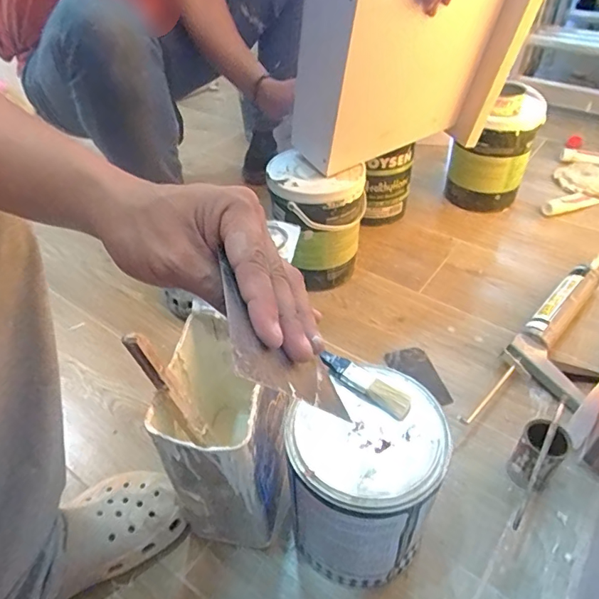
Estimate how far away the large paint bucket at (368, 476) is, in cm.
53.3
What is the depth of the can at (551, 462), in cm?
60.7
